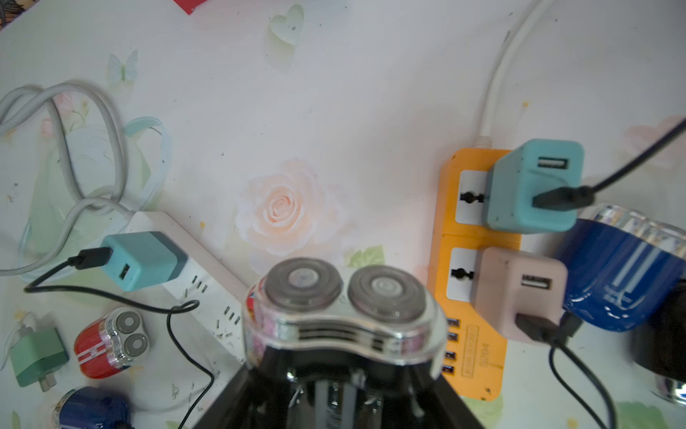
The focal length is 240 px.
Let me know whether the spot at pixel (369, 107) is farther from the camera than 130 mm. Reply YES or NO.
YES

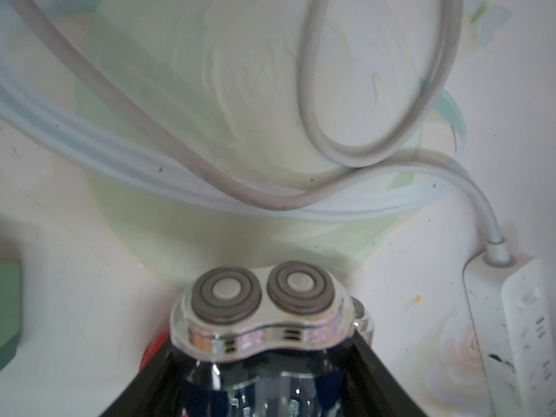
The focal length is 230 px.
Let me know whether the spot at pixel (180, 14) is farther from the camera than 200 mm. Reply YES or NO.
NO

